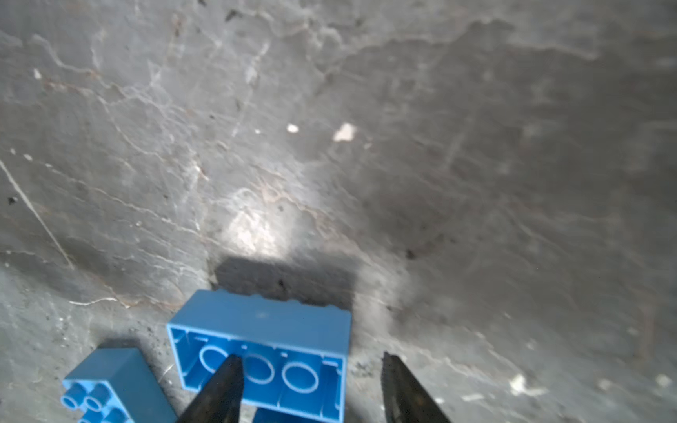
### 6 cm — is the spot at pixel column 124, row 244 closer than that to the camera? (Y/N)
N

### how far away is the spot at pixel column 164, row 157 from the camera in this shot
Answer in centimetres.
9.0 cm

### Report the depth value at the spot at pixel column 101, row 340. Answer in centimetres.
13.3 cm

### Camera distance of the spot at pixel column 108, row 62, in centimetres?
8.1 cm

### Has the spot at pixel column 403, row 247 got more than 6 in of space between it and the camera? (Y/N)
N

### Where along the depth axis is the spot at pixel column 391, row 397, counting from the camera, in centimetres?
8.6 cm

